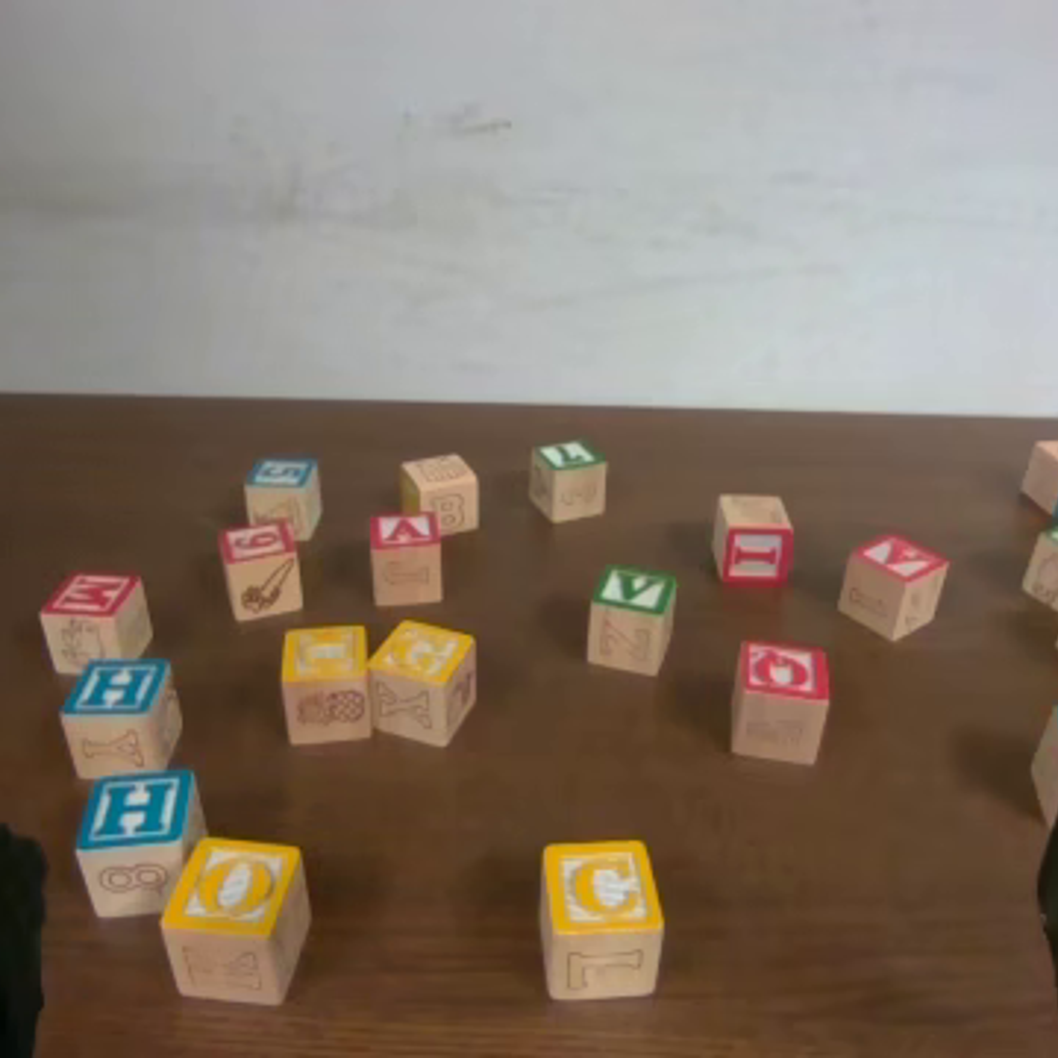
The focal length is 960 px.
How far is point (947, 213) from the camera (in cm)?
55.8
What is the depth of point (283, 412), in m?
0.62
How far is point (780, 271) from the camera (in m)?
0.58
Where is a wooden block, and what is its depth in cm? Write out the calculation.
Location: (601, 900)
Edges: (602, 844), (602, 997)
Apparent size = 997 − 844 = 153 px
Real size ≈ 4.1 cm
Distance = focal length × real size / apparent size = 960 × 4.1 / 153 = 25.7 cm
